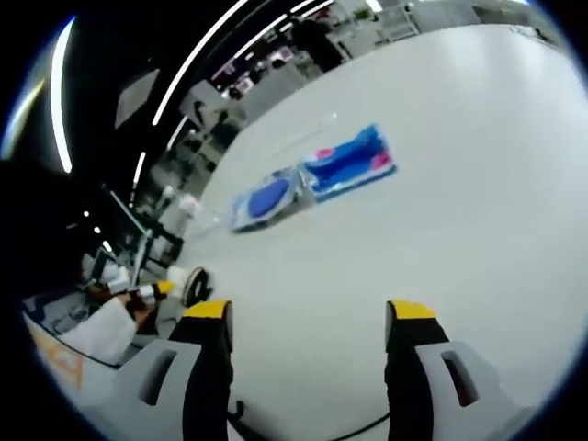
Find the depth of the spot at pixel (198, 138). Measure in millimetres.
Answer:
3828 millimeters
Which one is closer to the lens, the spot at pixel (435, 82) or the spot at pixel (435, 131), in this image?
Answer:
the spot at pixel (435, 131)
Camera-to-spot at pixel (172, 178) range (millimetres)?
Answer:
4158 millimeters
Along the viewing direction, how far away is the spot at pixel (400, 204) (millimetres)?
Answer:
198 millimeters
Which object has the greater depth, the spot at pixel (408, 118) or the spot at pixel (259, 184)?
Answer:
the spot at pixel (259, 184)
